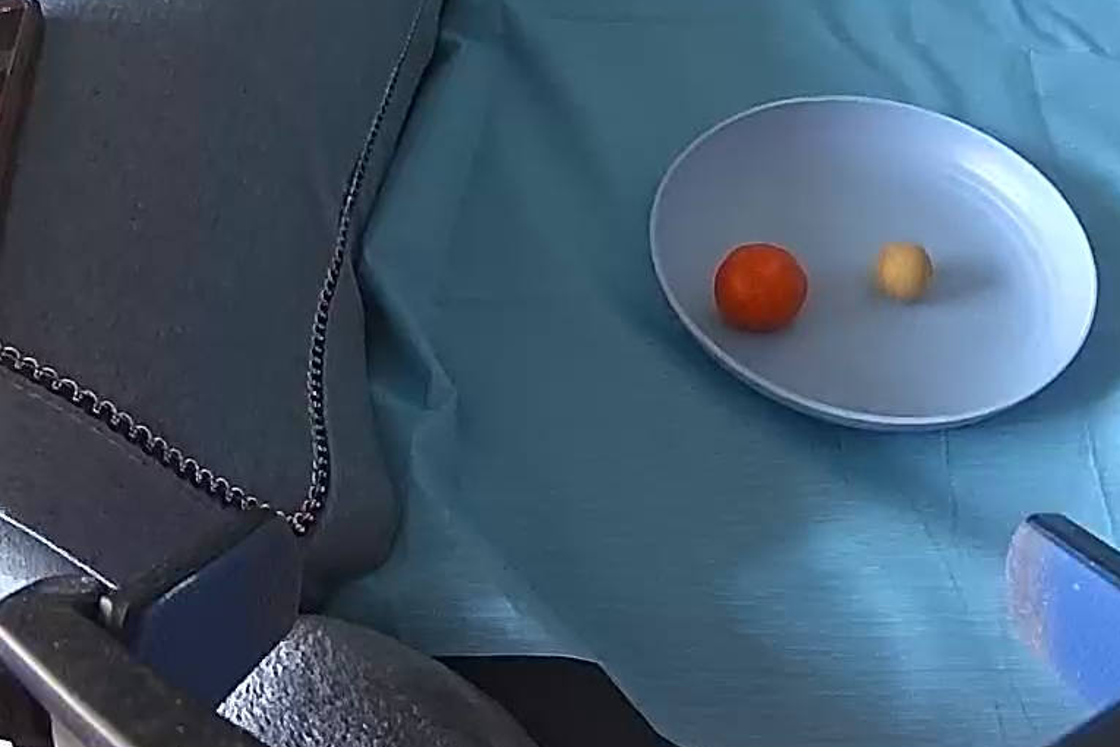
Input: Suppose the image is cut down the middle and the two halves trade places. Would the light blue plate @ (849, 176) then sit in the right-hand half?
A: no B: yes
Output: A
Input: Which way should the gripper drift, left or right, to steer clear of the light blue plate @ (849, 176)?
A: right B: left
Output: B
